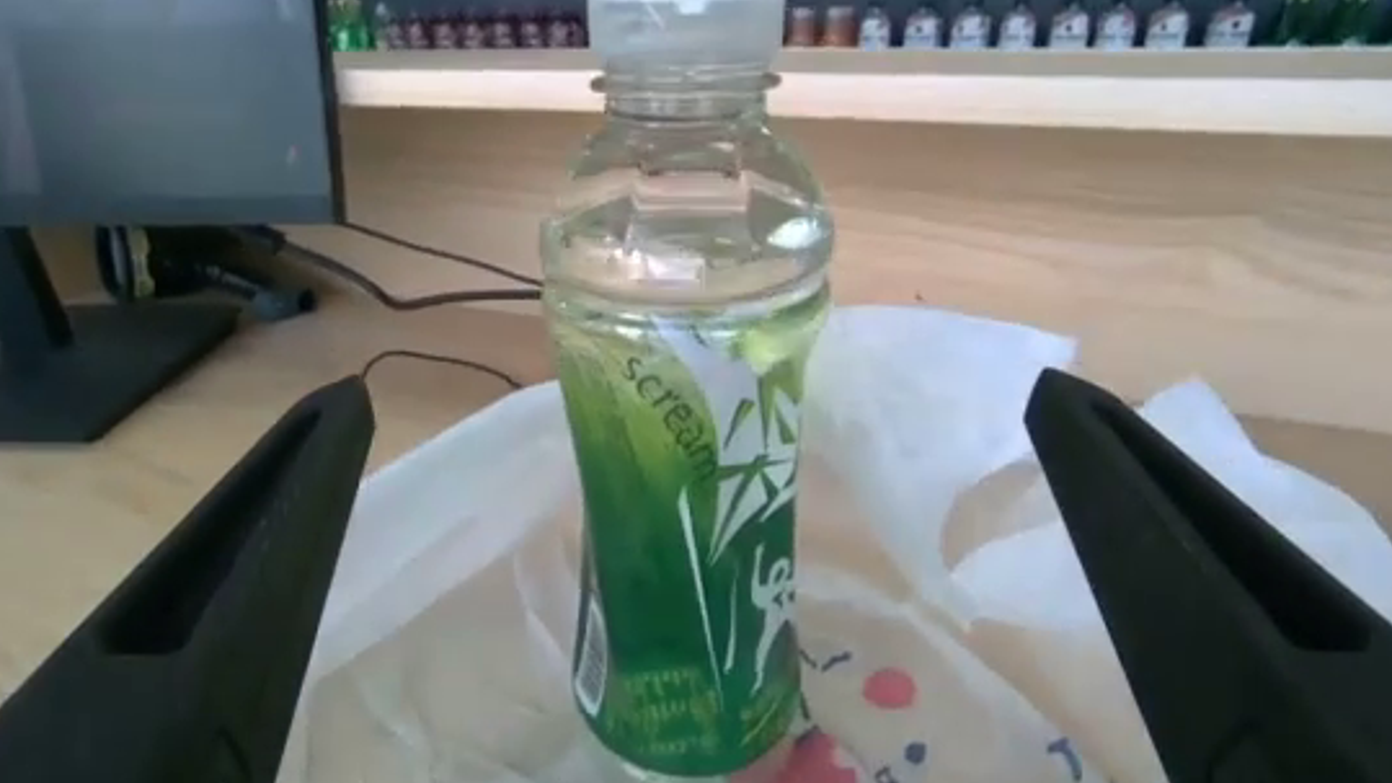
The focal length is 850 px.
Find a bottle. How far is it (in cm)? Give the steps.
Location: (688, 487)
Endpoints: (561, 387), (804, 387)
Size in pixels = 804 - 561 = 243 px
Actual size ~ 5.3 cm
Distance = focal length * actual size / size in pixels = 850 * 5.3 / 243 = 18.5 cm
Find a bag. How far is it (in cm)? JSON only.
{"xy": [987, 461], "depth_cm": 21.5}
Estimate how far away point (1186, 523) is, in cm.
8.8
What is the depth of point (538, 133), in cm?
50.0
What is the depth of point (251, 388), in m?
0.494
